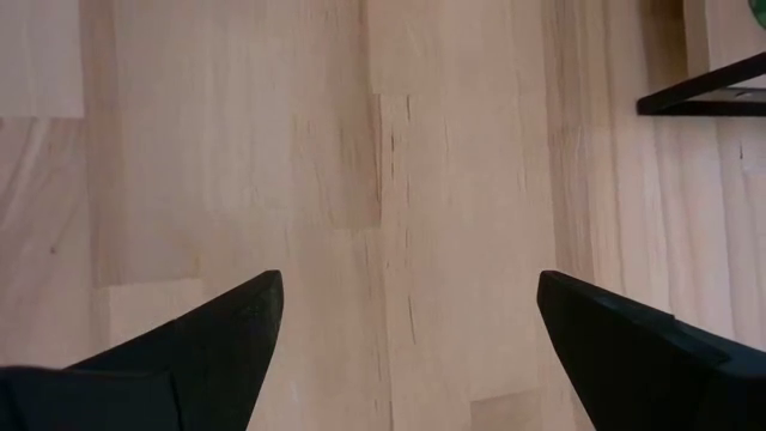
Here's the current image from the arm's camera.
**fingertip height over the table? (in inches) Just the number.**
4.0

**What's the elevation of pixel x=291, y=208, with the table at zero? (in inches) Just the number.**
0.0

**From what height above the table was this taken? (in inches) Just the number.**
8.1

